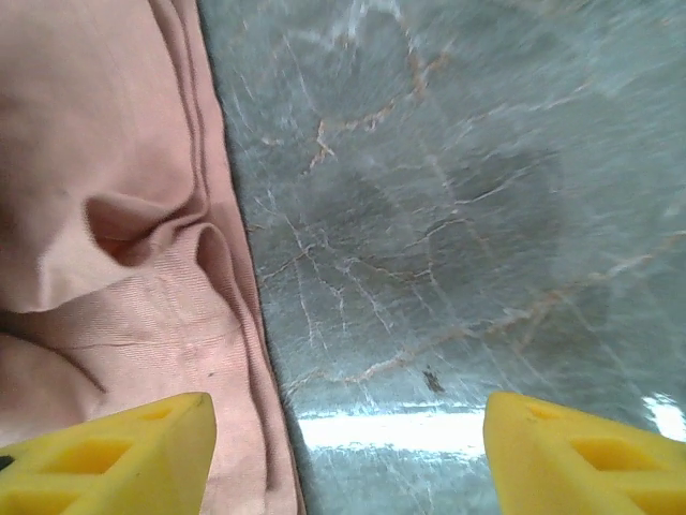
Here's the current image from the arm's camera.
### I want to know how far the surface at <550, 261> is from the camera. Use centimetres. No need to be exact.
10 centimetres

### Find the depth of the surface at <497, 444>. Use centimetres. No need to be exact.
9 centimetres

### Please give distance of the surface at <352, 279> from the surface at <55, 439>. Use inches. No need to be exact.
3 inches

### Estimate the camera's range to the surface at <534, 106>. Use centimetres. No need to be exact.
10 centimetres

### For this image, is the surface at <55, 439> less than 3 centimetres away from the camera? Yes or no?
No

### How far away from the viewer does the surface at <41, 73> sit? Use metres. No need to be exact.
0.15 metres

